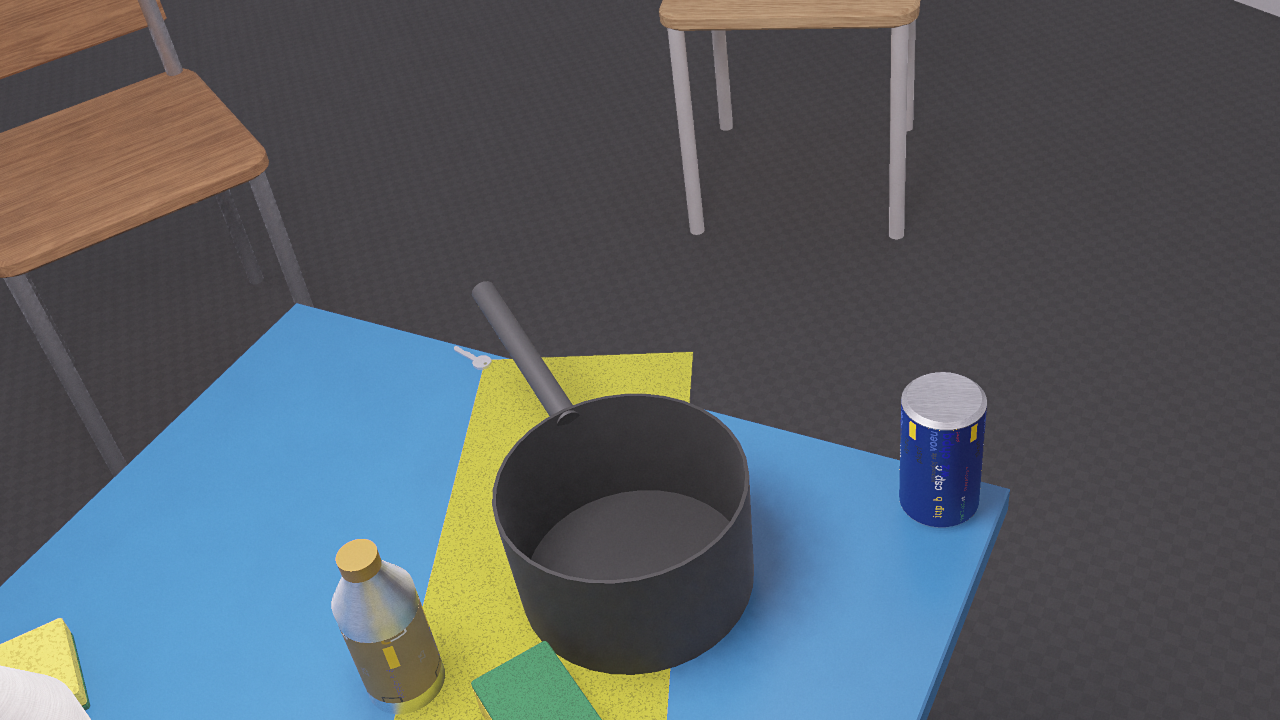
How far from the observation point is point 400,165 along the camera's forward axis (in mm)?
2811

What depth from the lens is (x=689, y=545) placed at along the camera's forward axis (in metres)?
1.082

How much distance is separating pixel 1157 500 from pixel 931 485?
976mm

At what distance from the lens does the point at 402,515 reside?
1153 millimetres

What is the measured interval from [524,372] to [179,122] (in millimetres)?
1264

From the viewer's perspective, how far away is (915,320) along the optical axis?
222.0cm

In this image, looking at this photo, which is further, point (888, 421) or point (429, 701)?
point (888, 421)

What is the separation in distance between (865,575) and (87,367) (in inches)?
71.82

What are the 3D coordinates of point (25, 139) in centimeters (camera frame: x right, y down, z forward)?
(-101.4, -36.4, 212.1)

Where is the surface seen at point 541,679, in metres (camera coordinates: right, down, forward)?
(-0.073, 0.238, 0.956)

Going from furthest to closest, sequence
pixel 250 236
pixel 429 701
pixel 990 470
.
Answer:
pixel 250 236, pixel 990 470, pixel 429 701

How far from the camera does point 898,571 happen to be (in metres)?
1.041

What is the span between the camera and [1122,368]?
2.071 meters

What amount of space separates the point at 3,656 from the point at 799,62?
228.9 centimetres

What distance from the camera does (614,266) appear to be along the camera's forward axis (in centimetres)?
244.0

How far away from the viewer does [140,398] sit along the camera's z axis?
2.308m

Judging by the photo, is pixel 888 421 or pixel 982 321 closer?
pixel 888 421

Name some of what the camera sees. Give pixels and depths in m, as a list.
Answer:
- can (941, 449): 1.005 m
- bottle (386, 630): 0.929 m
